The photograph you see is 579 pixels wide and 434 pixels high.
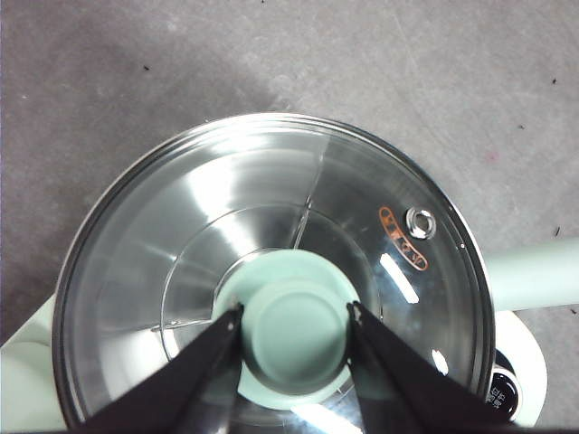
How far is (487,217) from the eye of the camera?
319 mm

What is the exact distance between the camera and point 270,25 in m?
0.32

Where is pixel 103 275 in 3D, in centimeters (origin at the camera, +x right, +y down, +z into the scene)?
(-7.1, 2.2, 15.3)

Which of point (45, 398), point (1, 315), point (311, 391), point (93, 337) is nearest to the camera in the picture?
point (311, 391)

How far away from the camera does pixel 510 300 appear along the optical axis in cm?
19.3

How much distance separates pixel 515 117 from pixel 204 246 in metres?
0.28

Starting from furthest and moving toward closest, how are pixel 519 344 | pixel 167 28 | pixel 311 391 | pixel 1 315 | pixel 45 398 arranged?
pixel 167 28, pixel 1 315, pixel 519 344, pixel 45 398, pixel 311 391

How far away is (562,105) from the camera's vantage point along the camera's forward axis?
0.34 meters

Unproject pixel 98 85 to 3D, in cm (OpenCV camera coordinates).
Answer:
(-14.3, -9.6, 29.9)

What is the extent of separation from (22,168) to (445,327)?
28.8 centimetres

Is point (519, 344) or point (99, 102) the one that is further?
point (99, 102)

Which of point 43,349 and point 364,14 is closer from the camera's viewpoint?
point 43,349

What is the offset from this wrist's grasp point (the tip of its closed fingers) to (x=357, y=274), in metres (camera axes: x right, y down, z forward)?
(0.025, -0.006, 0.050)

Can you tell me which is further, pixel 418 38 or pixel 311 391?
pixel 418 38

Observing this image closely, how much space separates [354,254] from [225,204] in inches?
2.31

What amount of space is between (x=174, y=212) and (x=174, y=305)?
4.2 cm

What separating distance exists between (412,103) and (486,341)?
0.22 meters

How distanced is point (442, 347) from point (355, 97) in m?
0.22

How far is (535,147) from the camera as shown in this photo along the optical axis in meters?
0.33

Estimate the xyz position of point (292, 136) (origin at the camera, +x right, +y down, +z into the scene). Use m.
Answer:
(-0.001, -0.032, 0.162)

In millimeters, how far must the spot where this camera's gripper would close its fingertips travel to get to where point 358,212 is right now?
63

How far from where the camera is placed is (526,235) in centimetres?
32.1

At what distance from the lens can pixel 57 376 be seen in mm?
140

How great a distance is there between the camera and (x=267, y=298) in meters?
0.11

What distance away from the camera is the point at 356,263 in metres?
0.17

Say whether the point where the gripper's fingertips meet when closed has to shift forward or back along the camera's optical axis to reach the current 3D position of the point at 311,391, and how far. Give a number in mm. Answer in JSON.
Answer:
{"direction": "back", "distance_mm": 20}

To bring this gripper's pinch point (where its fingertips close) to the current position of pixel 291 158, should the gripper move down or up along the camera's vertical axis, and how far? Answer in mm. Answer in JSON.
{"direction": "up", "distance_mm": 54}
